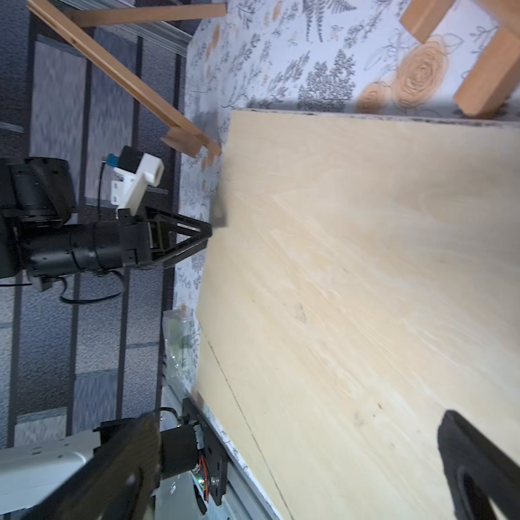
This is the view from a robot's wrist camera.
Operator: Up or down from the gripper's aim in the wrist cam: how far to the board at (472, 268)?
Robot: up by 0.020 m
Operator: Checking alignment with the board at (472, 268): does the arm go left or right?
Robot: right
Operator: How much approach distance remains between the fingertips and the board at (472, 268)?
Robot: 0.069 m
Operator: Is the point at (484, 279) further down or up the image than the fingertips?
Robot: up
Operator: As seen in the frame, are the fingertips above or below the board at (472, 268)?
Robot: below
